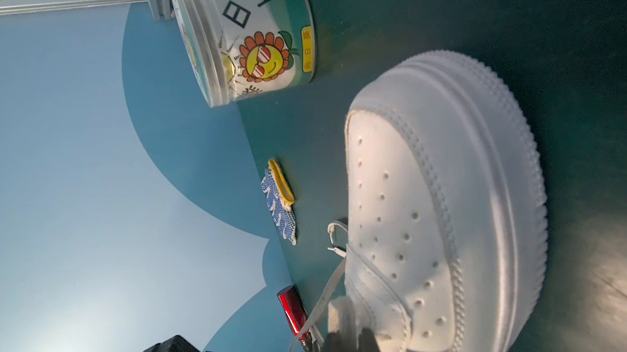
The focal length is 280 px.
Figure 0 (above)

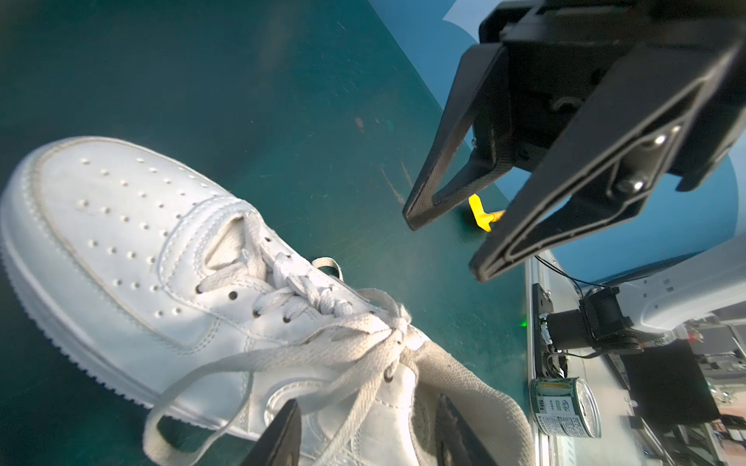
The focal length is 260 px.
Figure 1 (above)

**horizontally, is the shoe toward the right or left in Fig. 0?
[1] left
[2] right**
[2] right

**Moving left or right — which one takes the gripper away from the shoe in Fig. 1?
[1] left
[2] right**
[2] right

